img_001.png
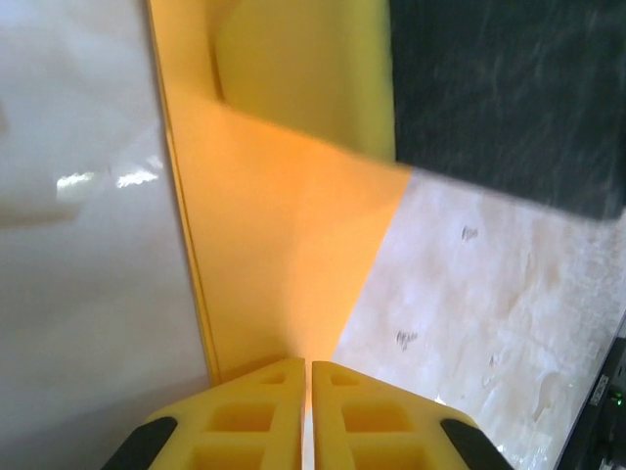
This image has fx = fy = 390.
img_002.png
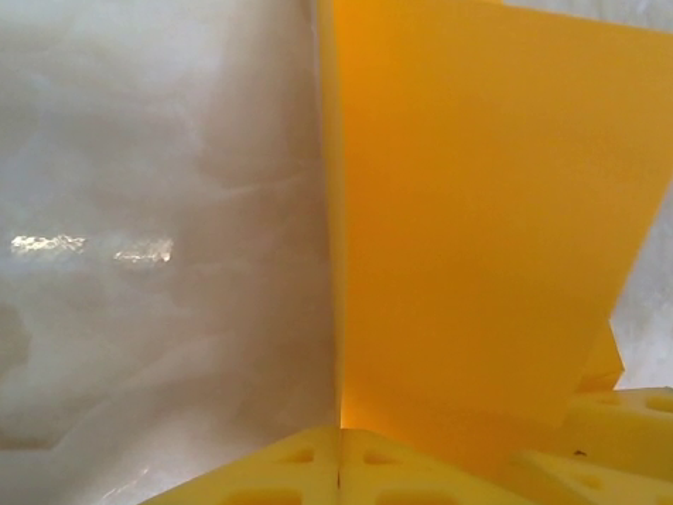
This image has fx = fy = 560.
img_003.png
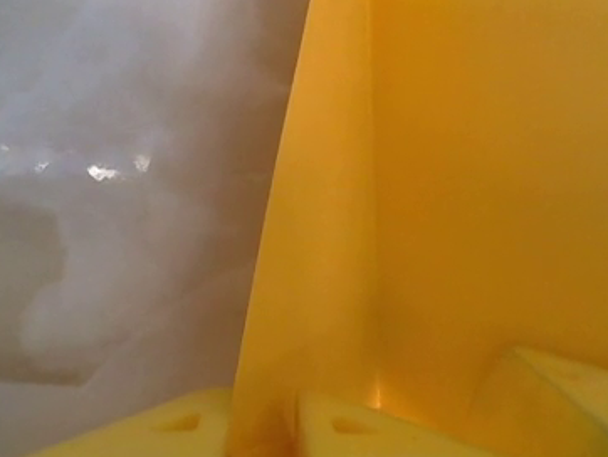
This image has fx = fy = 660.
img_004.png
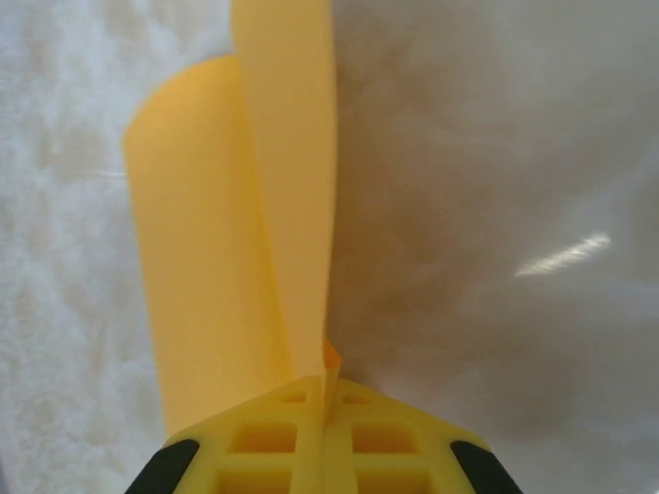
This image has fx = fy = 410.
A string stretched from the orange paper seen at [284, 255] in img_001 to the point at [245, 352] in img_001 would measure 0.9 in.
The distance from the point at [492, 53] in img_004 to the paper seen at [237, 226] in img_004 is 3.8 in.
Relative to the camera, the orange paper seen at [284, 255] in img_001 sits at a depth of 3.6 in.
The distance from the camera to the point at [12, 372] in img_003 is 3.3 in.
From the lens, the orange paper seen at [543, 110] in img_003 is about 4.1 in away.
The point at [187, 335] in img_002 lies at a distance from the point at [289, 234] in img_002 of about 1.2 in.
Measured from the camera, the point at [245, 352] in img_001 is 3.4 in away.
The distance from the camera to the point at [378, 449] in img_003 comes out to 2.9 in.
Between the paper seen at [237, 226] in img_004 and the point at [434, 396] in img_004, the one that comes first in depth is the point at [434, 396] in img_004.
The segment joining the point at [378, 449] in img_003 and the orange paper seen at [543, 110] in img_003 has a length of 2.3 in.
